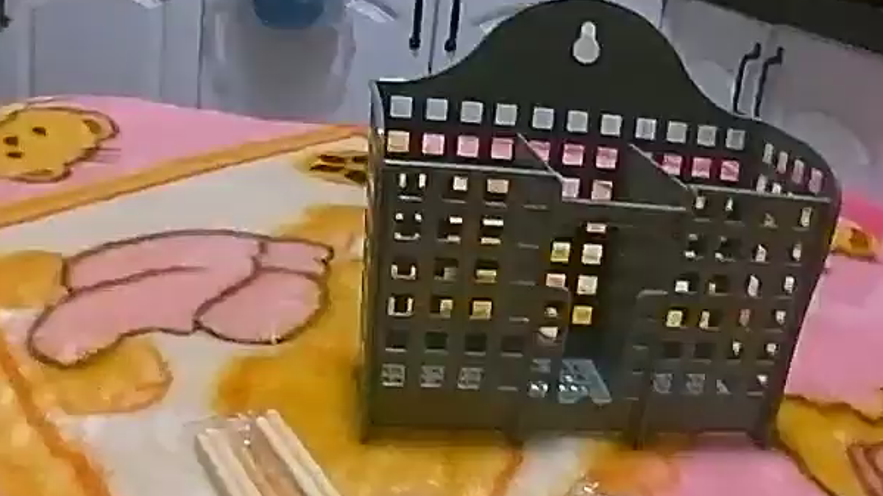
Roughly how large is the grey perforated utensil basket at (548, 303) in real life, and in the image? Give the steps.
Actual size ≈ 17.3 cm
Edge pixels: (595, 431), (608, 3)
Size in the image = √((608 - 595)² + (431 - 3)²) = 428 px
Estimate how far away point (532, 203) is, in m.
0.31
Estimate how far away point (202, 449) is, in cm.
31.3
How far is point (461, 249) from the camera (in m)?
0.31
